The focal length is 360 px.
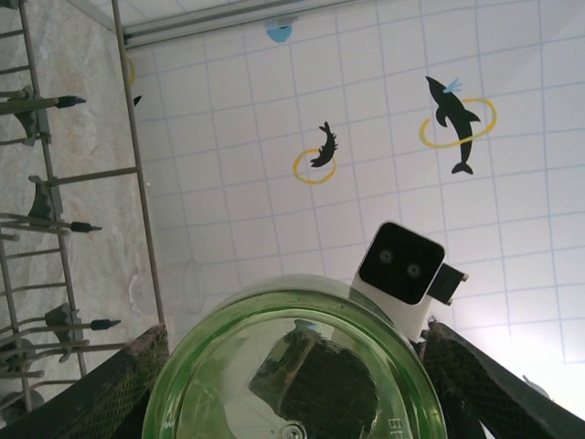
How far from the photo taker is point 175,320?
677 millimetres

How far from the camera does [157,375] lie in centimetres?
8.8

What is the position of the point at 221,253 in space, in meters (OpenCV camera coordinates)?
(-0.138, 0.064, 0.708)

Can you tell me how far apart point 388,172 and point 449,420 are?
0.613 metres

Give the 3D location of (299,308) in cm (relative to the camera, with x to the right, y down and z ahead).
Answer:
(0.2, 2.2, 9.1)

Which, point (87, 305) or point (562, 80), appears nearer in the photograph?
point (87, 305)

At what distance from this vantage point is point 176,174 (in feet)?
2.295

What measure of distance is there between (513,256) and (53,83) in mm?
772

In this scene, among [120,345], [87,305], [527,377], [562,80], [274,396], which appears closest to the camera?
[274,396]

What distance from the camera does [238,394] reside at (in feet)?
0.294

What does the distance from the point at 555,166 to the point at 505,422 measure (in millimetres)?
730

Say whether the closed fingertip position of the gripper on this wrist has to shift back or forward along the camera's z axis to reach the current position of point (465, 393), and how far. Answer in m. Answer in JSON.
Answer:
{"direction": "back", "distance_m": 0.021}

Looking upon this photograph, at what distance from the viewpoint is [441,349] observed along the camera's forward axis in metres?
0.085

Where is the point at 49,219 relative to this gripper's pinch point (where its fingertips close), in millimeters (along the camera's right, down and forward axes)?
(-202, -34, 199)

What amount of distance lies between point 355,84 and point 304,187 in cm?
20.7

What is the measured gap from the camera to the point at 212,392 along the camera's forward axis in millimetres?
87

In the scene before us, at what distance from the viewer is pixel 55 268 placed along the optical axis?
39.4 cm

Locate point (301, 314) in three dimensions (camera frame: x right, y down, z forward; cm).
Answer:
(0.2, 2.4, 9.1)

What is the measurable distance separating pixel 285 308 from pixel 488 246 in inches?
26.70

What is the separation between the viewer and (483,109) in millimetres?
633

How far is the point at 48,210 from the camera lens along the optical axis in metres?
0.294

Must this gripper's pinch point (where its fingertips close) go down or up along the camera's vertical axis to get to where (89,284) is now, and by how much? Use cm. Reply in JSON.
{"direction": "down", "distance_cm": 4.7}

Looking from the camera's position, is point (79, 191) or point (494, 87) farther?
point (494, 87)

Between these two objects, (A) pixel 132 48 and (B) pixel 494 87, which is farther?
(A) pixel 132 48

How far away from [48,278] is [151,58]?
0.476 m

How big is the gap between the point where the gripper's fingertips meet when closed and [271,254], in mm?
607

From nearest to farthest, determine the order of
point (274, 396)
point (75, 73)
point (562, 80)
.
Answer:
point (274, 396) → point (75, 73) → point (562, 80)
